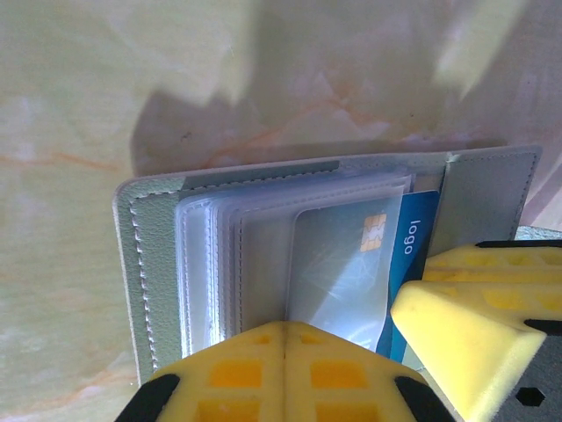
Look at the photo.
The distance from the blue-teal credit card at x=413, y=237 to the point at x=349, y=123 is 4.2cm.
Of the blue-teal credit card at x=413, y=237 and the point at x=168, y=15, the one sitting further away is the blue-teal credit card at x=413, y=237.
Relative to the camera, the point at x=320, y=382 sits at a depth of 6.4cm.
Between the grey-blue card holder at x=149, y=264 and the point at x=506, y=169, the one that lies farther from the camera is the point at x=506, y=169.
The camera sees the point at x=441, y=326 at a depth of 9.9cm.
